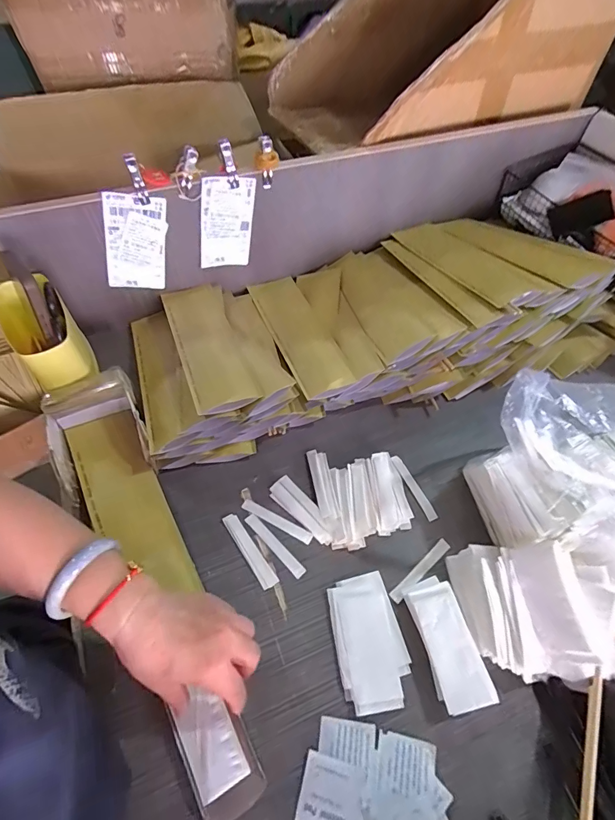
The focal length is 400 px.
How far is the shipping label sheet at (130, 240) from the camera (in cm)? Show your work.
Opposite edges: (133, 193), (133, 288)
True size ~ 13.1 cm
Size in pixels = 288 - 193 = 95 px
Distance = focal length * true size / size in pixels = 400 * 13.1 / 95 = 55.2 cm
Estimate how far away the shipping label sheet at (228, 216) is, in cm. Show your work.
Opposite edges: (227, 176), (225, 266)
True size ~ 13.0 cm
Size in pixels = sqrt((227 - 225)**2 + (266 - 176)**2) = 90 px
Distance = focal length * true size / size in pixels = 400 * 13.0 / 90 = 57.8 cm
